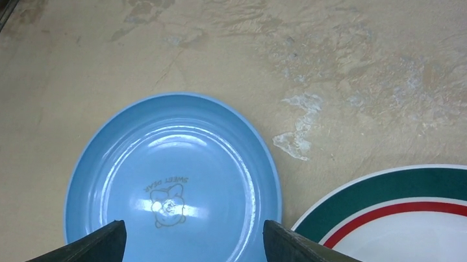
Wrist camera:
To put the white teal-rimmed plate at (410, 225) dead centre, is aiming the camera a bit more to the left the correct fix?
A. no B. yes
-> A
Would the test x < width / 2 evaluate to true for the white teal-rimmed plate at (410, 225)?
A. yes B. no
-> B
